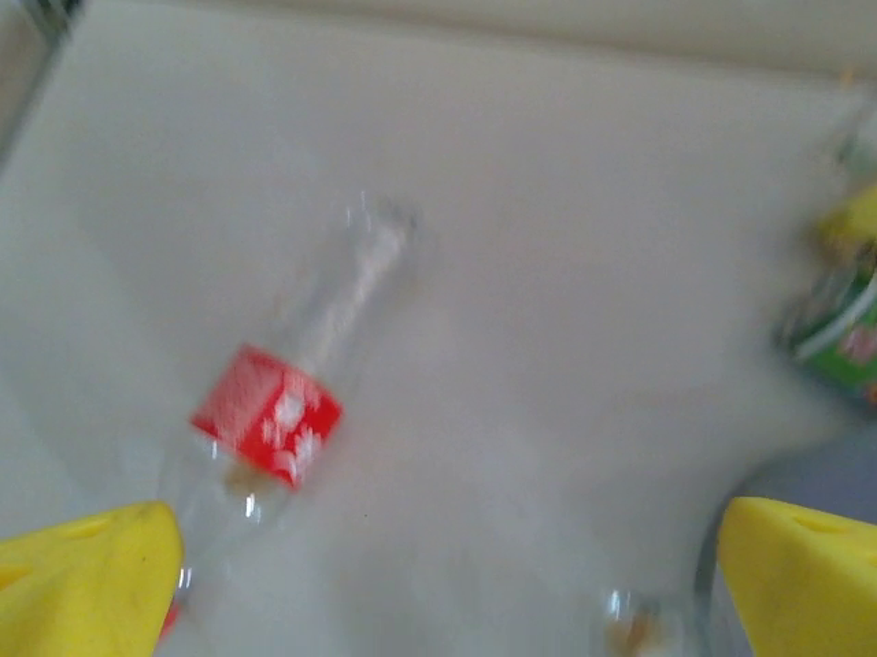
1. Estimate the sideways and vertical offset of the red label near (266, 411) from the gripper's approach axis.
Left by 8.0 centimeters and down by 6.7 centimeters
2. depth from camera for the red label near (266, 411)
24.2 centimeters
